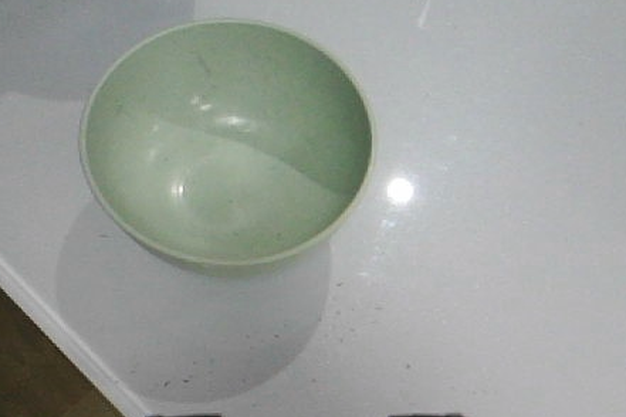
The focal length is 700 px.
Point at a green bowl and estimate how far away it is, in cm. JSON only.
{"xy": [227, 132], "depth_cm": 36.9}
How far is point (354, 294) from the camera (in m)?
0.355
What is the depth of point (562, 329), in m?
0.355
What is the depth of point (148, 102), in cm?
34.3
